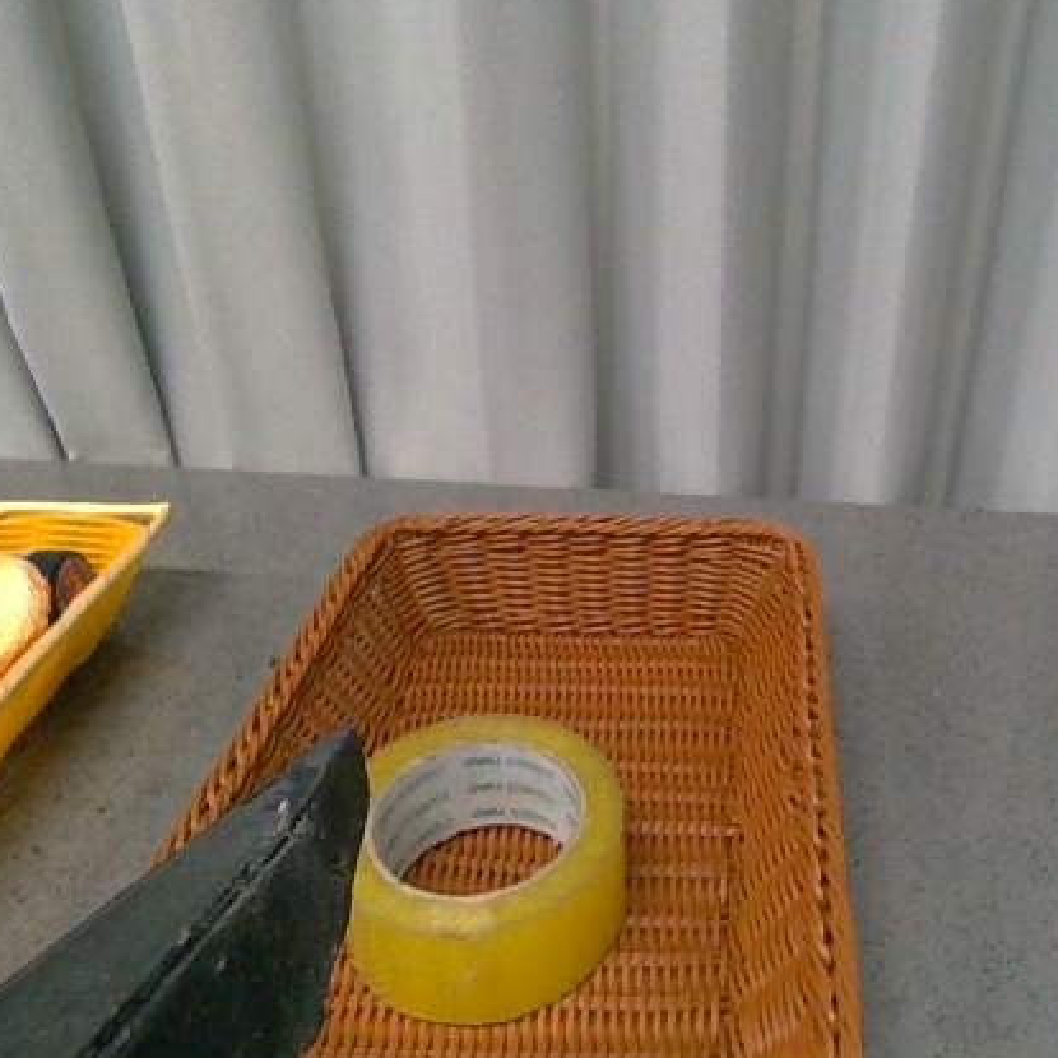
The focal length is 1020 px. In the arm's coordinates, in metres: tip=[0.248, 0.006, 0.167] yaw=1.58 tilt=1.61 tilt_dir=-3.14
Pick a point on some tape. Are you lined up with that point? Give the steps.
Tape: at (475, 954)
Where the gripper would land if it went straight down: below the image
Gap right in the image ≈ -0.081 m
Gap up in the image ≈ 0.154 m
Image right, in the arm's axes = (cos(yaw), sin(yaw)) = (cos(1.58), sin(1.58)) = (-0.009, 1.000)
Image up, in the arm's axes = (-sin(yaw), cos(yaw)) = (-1.000, -0.009)
Move = gap right × image right + gap up × image up = -0.081 × (-0.009, 1.000) + 0.154 × (-1.000, -0.009) = (-0.153, -0.082) m
Target = tip + move = (0.248, 0.006) + (-0.153, -0.082) = (0.095, -0.076) m
Length of the move = √((-0.153)² + (-0.082)²) = 0.174 m
Lined up (within 0.02 m)? 0.174 ≥ 0.02, so no
